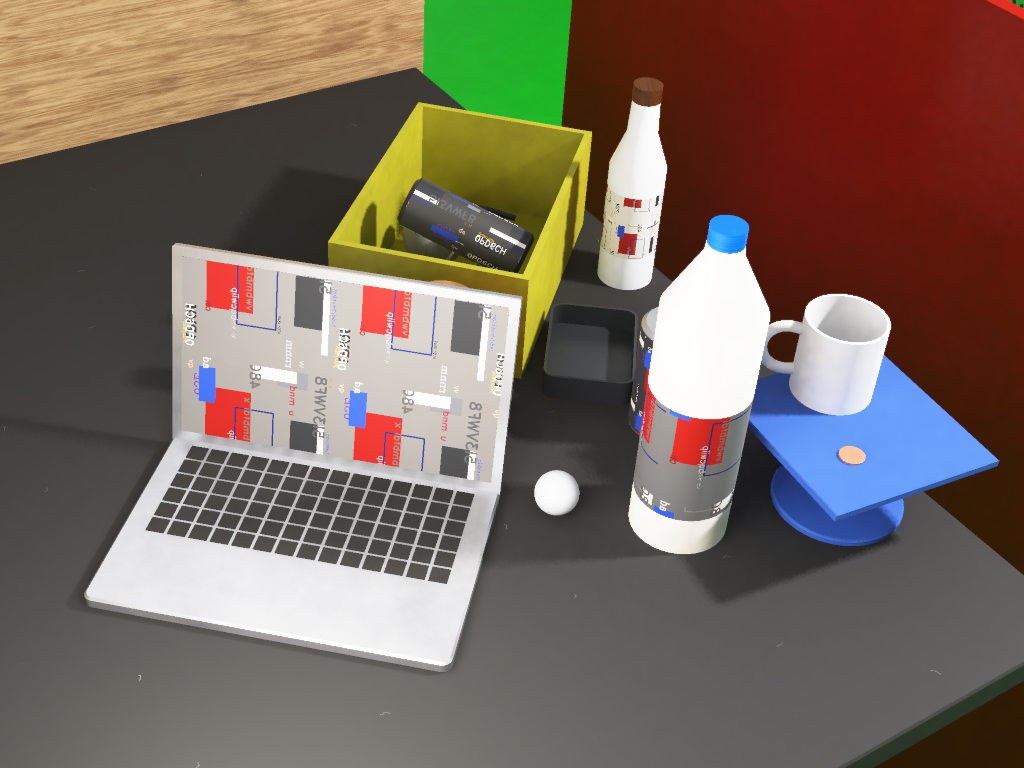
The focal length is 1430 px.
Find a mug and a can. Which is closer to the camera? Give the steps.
Mug: pixel (830, 361), depth ≈ 123.1 cm
Can: pixel (464, 227), depth ≈ 143.5 cm
Compare the depths: 123.1 < 143.5
Closer to the camera: mug
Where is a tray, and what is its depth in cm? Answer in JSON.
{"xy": [590, 354], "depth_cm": 146.0}
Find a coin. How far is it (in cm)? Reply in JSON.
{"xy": [851, 455], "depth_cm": 122.0}
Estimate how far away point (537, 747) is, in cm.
108.3
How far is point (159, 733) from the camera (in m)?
1.07
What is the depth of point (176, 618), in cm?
115.2
